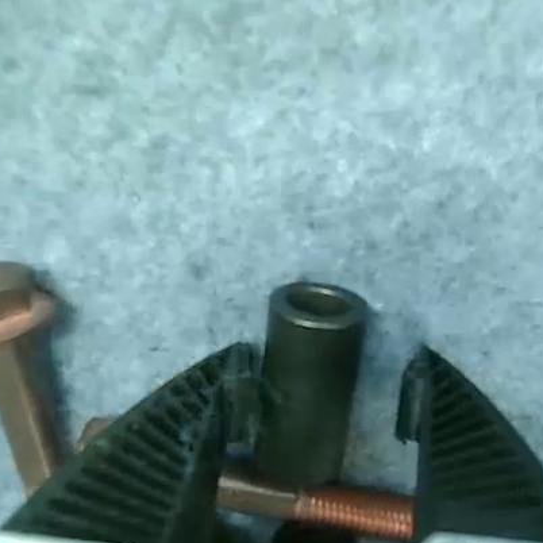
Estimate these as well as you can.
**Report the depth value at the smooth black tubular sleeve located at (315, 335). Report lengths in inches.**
4.1

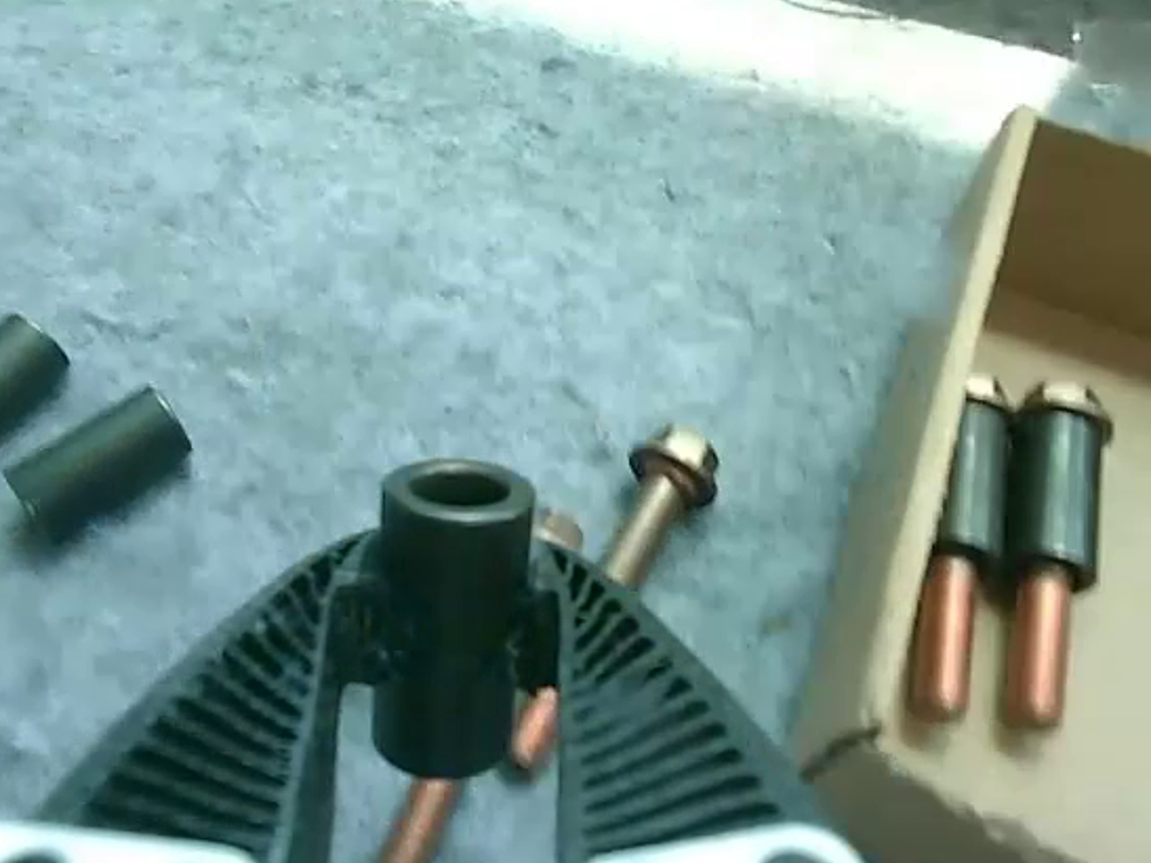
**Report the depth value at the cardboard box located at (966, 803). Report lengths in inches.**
5.2

